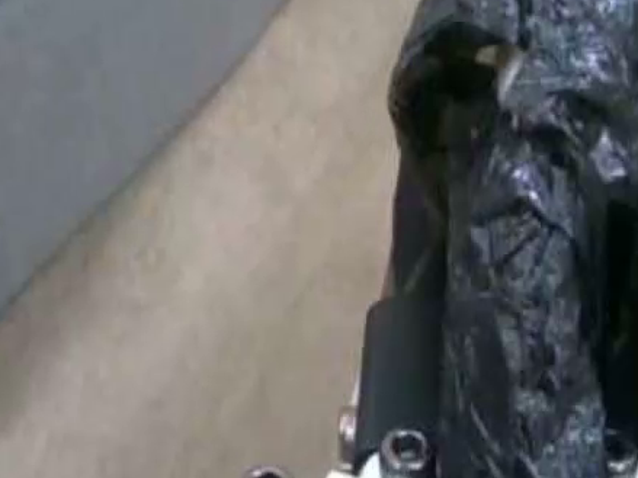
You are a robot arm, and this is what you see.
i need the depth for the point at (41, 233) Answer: 58.8 centimeters
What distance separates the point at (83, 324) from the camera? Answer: 58.3 centimeters
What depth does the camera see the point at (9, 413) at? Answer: 54.5 centimeters
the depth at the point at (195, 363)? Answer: 56.2 centimeters
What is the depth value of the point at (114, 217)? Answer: 63.8 centimeters
